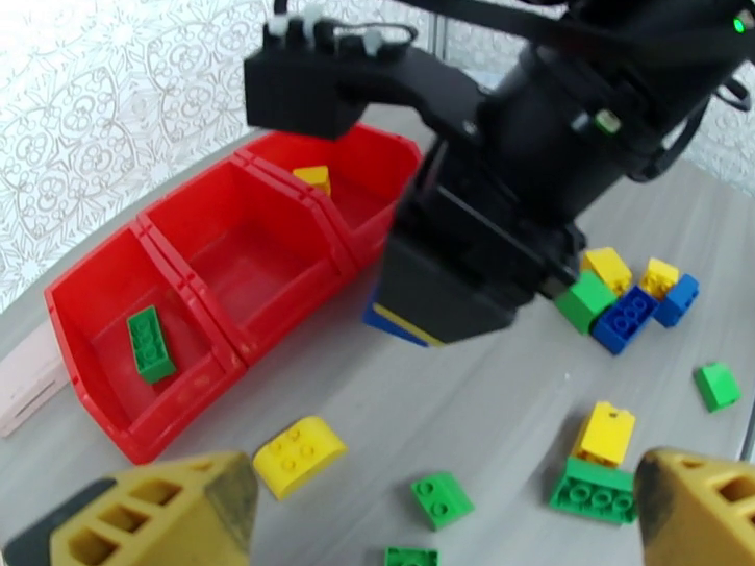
Shifting the gripper to the camera's right: is that moving closer to the green brick near column 588, row 297? yes
In a left-right flipped copy of this image, is the gripper to the right or left of the green brick near column 588, row 297? right
If a tool sits on the right side of the small blue brick near column 629, row 315 in the camera's view and pushes it sideways, will the small blue brick near column 629, row 315 move away from the gripper? no
